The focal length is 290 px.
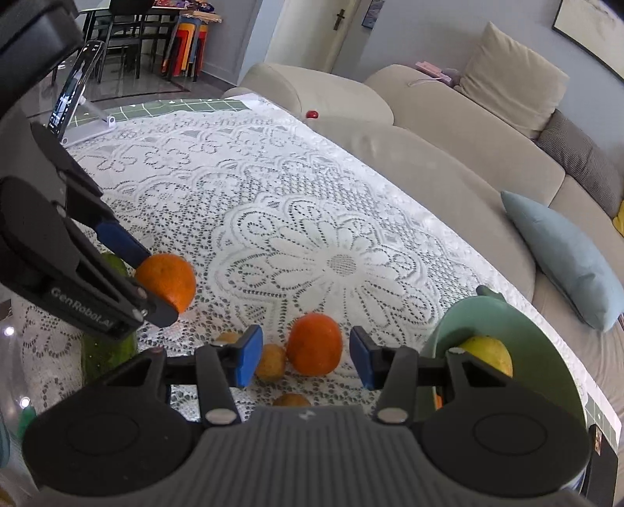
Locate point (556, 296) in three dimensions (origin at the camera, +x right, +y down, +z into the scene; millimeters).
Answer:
(563, 77, 480)

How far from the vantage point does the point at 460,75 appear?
1.002m

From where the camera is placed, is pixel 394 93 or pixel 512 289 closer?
pixel 512 289

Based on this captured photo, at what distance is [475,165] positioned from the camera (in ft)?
3.205

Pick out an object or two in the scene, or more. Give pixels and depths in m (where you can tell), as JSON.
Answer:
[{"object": "yellow-green fruit", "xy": [489, 353], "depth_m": 0.186}, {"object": "stand", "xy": [72, 91]}]

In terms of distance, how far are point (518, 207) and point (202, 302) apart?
2.399 feet

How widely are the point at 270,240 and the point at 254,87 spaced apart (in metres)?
0.744

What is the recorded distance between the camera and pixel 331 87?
869mm

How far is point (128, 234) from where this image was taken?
0.577 feet

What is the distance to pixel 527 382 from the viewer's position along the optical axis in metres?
0.197

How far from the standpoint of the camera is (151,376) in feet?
0.217

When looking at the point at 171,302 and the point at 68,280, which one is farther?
the point at 171,302

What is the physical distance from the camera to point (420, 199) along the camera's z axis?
20.74 inches

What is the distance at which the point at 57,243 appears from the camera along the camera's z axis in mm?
81

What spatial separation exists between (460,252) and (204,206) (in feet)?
1.252

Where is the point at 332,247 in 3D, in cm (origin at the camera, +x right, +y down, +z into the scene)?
(2.7, -1.7, 31.8)

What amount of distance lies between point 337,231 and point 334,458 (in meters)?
0.312

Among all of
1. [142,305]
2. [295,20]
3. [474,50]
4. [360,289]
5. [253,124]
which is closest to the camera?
[142,305]
